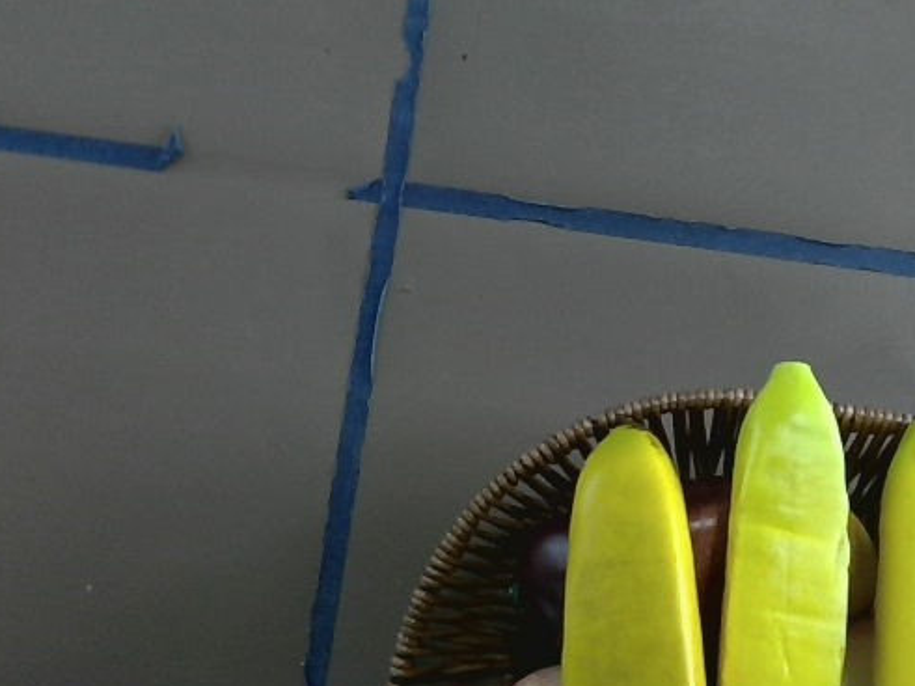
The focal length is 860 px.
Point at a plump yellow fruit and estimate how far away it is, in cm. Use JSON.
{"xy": [789, 502], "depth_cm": 24.7}
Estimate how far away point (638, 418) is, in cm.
29.2
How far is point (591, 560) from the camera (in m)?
0.241
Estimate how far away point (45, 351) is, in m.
0.343
